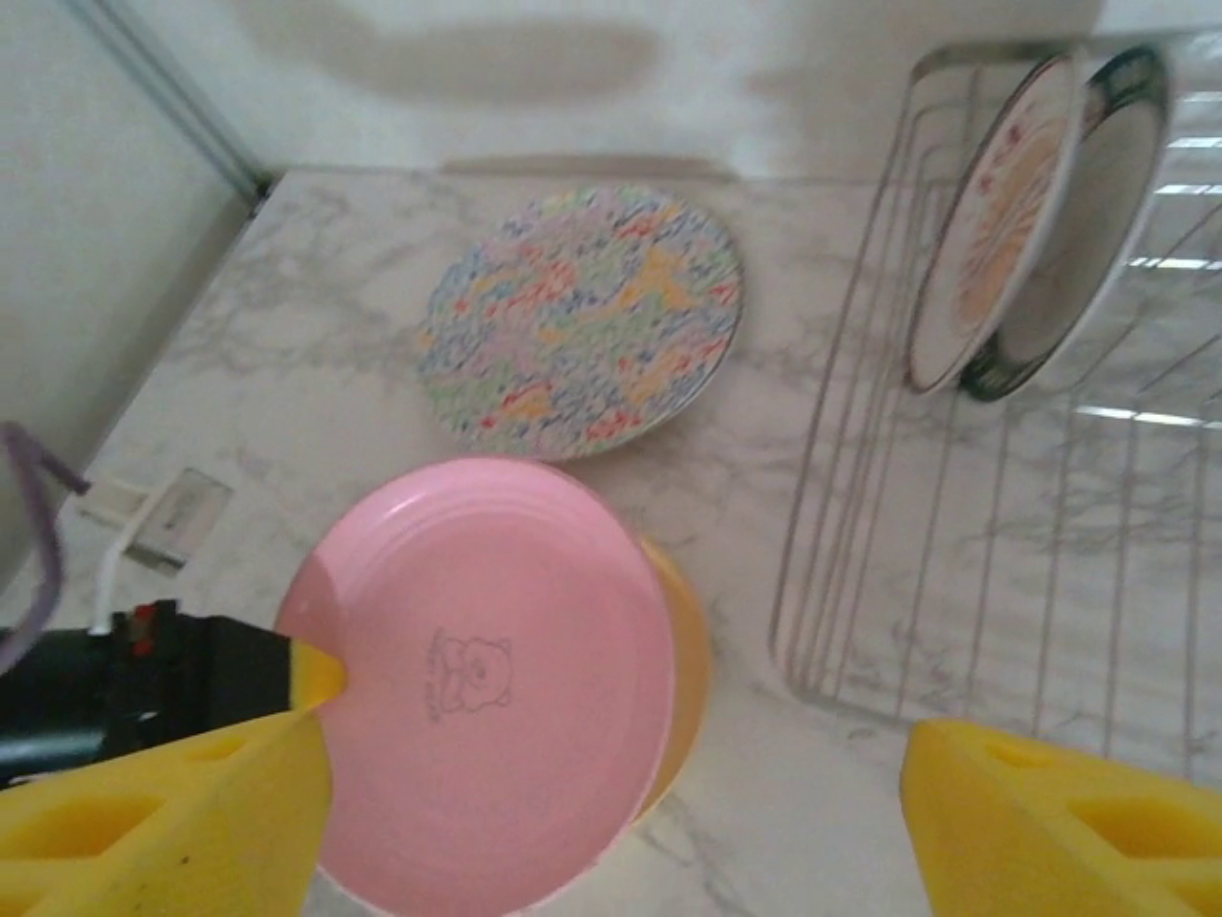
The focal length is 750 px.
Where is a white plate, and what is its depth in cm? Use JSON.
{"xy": [1007, 201], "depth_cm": 41.3}
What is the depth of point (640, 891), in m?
0.388
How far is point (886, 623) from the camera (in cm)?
41.5
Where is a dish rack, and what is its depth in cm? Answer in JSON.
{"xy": [1007, 562], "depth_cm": 41.1}
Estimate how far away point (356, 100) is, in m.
0.682
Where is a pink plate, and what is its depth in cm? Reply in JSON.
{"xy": [489, 610], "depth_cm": 35.3}
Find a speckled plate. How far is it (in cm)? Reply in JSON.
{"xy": [579, 325], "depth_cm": 56.2}
